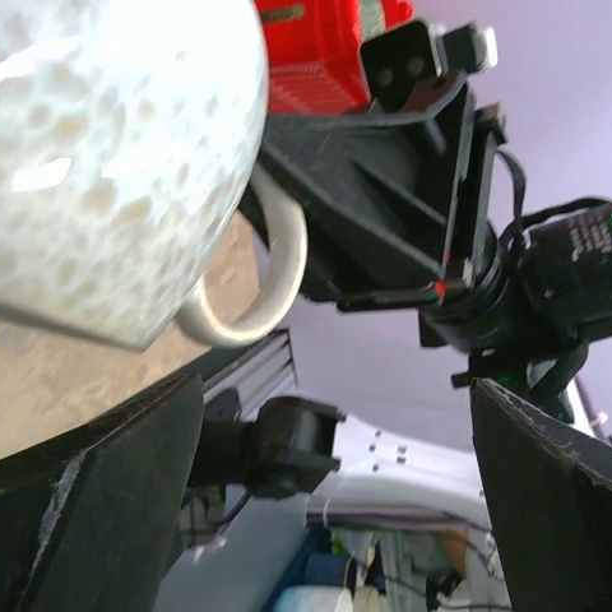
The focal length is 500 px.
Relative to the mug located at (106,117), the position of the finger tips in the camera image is lower.
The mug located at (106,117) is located 9.8 cm from the end effector's fingertips.
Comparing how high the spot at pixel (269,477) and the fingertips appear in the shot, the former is lower.
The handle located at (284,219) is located 5.3 cm from the end effector's fingertips.
